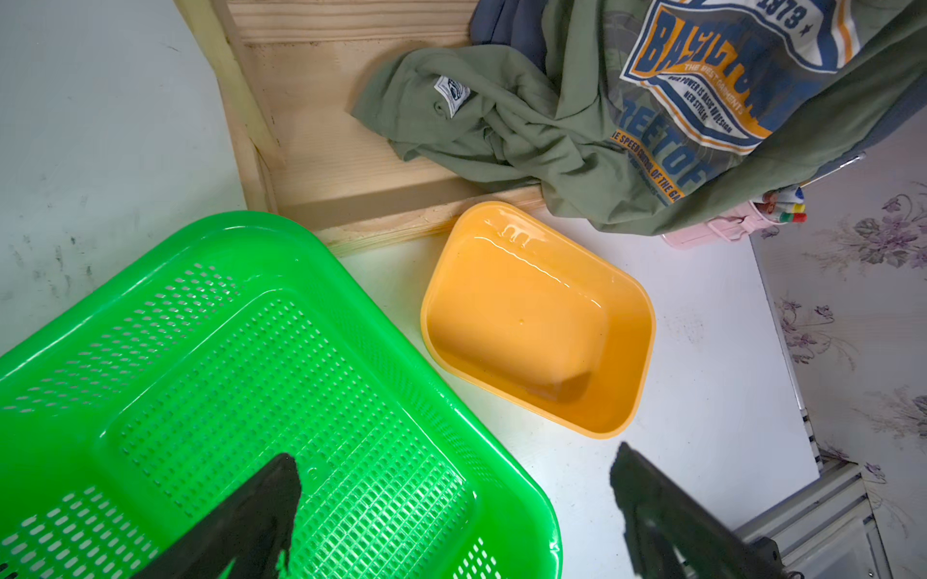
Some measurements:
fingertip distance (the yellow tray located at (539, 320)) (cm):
30.3
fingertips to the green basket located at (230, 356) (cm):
28.7
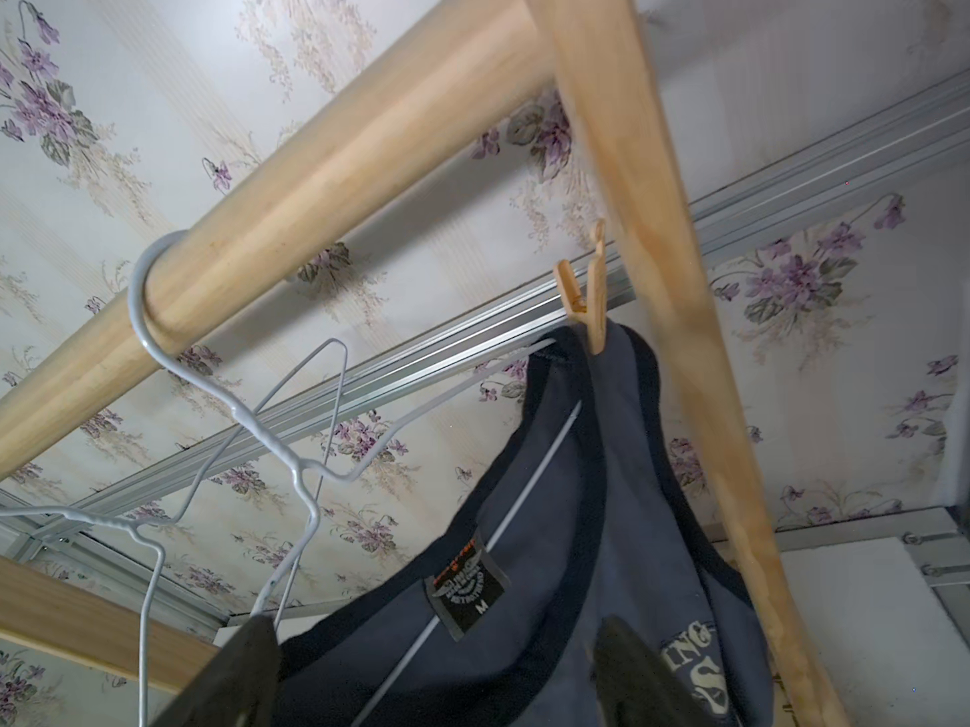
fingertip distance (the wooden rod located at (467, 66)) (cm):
11.9
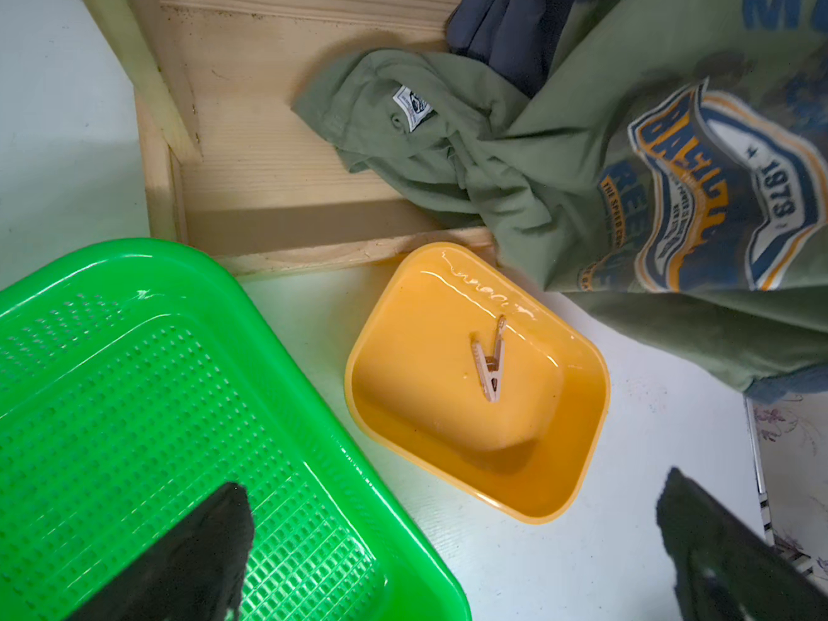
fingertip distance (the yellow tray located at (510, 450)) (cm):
36.6
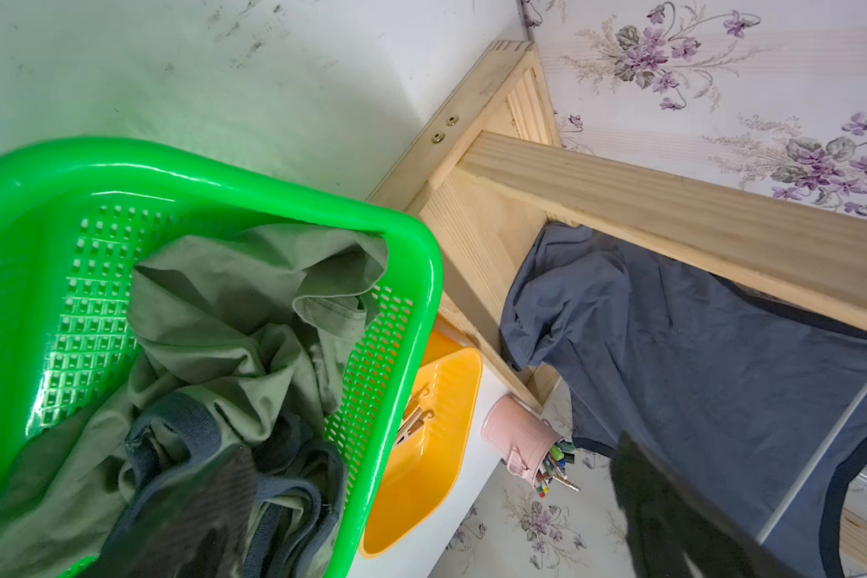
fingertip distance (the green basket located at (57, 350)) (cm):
26.4
